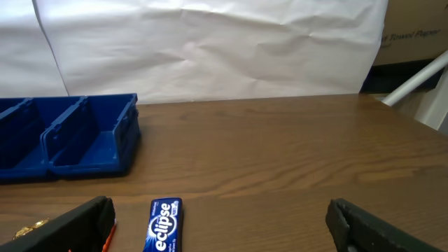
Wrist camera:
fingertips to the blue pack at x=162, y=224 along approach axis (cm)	10
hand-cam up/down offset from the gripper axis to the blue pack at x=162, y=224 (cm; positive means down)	+15
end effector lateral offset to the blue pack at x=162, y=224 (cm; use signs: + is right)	-7
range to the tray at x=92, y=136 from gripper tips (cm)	43
